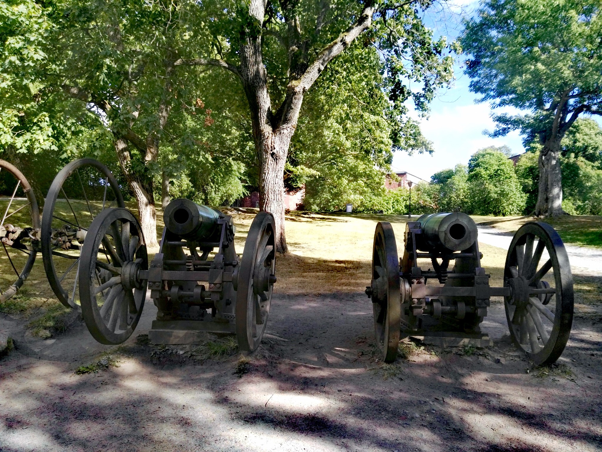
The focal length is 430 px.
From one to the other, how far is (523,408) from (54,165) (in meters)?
19.3

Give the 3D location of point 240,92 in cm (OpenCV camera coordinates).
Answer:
(-185, -410, 1330)

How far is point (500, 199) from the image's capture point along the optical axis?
31438 mm

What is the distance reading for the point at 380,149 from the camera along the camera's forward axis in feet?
43.2

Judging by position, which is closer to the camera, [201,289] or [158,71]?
[201,289]

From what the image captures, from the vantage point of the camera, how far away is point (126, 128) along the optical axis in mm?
9539

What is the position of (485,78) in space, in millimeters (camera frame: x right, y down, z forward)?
(9829, -7855, 23078)

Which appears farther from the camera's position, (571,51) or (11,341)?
(571,51)

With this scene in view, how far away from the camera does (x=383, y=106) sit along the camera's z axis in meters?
13.3

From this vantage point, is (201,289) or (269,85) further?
(269,85)

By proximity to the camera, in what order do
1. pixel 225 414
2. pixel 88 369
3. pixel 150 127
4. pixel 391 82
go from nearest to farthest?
pixel 225 414 < pixel 88 369 < pixel 150 127 < pixel 391 82

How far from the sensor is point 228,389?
11.5ft

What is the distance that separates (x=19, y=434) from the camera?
281 cm

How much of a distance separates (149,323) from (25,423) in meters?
2.50

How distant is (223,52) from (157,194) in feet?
72.6

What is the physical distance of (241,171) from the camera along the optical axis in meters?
22.4

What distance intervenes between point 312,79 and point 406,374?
8.17 meters

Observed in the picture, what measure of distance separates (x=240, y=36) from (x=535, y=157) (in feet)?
102

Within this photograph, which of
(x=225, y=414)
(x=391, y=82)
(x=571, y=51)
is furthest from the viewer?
(x=571, y=51)

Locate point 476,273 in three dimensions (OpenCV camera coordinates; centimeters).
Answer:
(162, 44, 399)

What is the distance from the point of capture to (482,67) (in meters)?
22.8

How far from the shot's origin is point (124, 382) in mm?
3635

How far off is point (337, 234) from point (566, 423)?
14.5 metres
